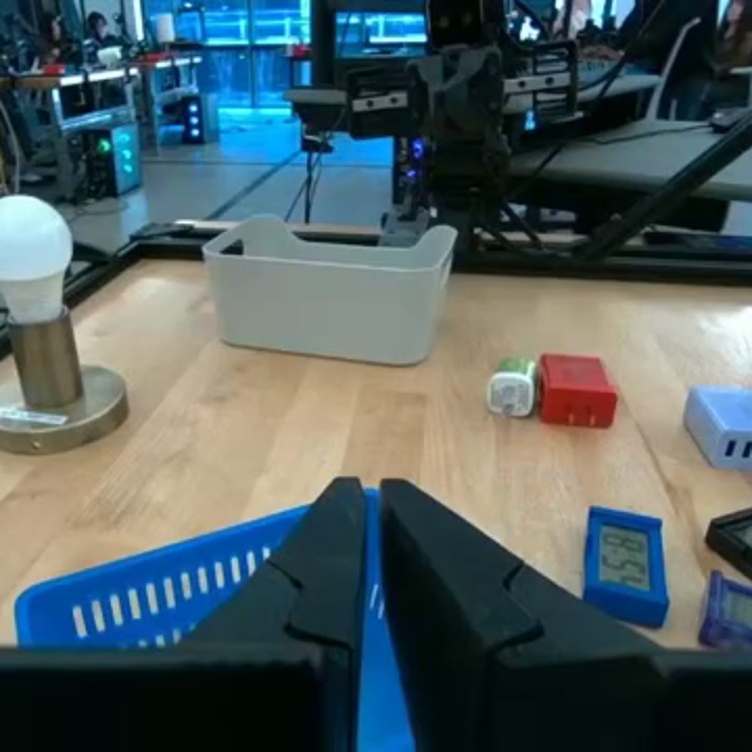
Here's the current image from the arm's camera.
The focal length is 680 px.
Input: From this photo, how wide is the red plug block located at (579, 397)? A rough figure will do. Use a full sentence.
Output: A gripper closing on the red plug block located at (579, 397) needs an opening of about 4 centimeters.
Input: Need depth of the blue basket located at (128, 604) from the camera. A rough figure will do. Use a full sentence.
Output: The z-distance from the camera to the blue basket located at (128, 604) is 26 centimeters.
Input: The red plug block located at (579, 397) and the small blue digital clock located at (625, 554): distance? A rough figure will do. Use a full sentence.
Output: The straight-line distance between the red plug block located at (579, 397) and the small blue digital clock located at (625, 554) is 14 centimeters.
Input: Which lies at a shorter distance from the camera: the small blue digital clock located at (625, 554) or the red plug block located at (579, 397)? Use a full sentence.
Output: Of the two, the small blue digital clock located at (625, 554) and the red plug block located at (579, 397), the one nearest the camera is the small blue digital clock.
